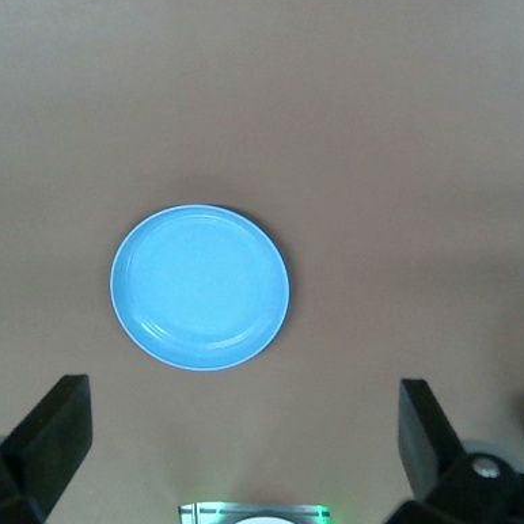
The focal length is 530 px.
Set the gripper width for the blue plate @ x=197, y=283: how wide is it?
7.9 in.
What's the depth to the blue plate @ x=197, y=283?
23.7 in.
